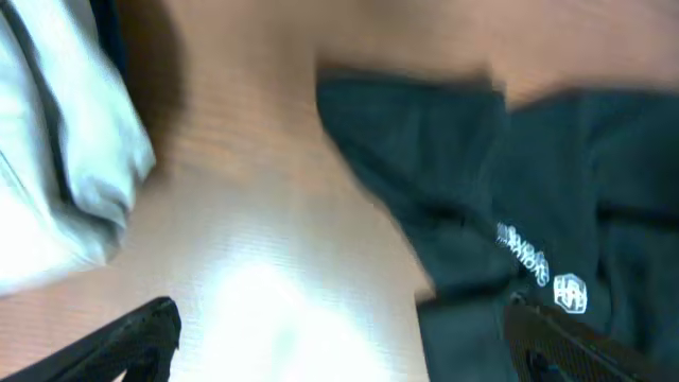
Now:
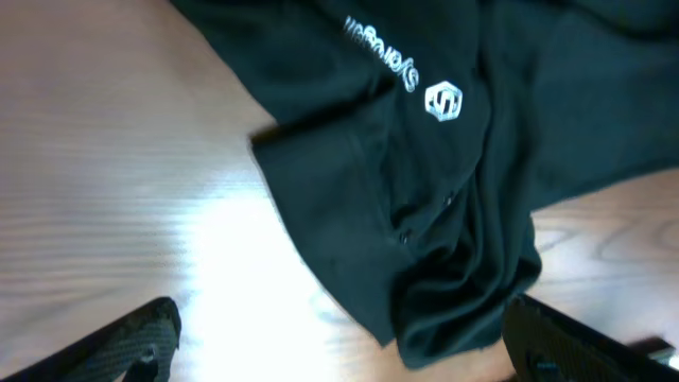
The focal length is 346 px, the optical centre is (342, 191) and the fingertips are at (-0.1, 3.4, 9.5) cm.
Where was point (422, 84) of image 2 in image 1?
[550, 279]
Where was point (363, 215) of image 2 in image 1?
[500, 377]
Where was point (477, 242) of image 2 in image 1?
out of view
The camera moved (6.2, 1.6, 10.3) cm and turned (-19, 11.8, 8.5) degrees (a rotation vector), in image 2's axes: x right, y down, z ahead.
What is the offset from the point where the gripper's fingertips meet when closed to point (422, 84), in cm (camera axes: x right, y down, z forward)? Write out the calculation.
In image 1: (550, 279)
Lens distortion: small
Without the rotation = (550, 279) rotated by (19, -11.8, -8.5) degrees = (462, 136)
Disparity in y = 136 - 84 = 52 px
Pixels from centre = 136 - 191 = -55 px
Depth = (focal length · move down - pixels from centre · move ahead) / disparity = (346 · 1.6 - (-55) · 10.3) / 52 = (553.6 - (-566.5)) / 52 = 1120.1 / 52 = 21.5 cm
Right of the camera = (x - centre x) · depth / focal length = (422 - 342) · 21.5 / 346 = 5.0 cm
Down from the camera = (y - centre y) · depth / focal length = (84 - 191) · 21.5 / 346 = -6.6 cm
Offset = (right, down, depth) - fingertips = (5.0, -6.6, 21.5) - (-0.1, 3.4, 9.5) = (5.1, -10.0, 12.0) cm
If I closed now, would that point be between the fingertips? no
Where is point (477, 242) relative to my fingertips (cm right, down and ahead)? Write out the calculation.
In image 1: out of view, so can't triangulate
Depth by eye ≈ 26.1 cm
Right of the camera = (x - centre x) · depth / focal length = (477 - 342) · 26.1 / 346 = 10.2 cm
Down from the camera = (y - centre y) · depth / focal length = (242 - 191) · 26.1 / 346 = 3.8 cm
Offset = (right, down, depth) - fingertips = (10.2, 3.8, 26.1) - (-0.1, 3.4, 9.5) = (10.3, 0.4, 16.6) cm
If I closed now, would that point be between the fingertips? no
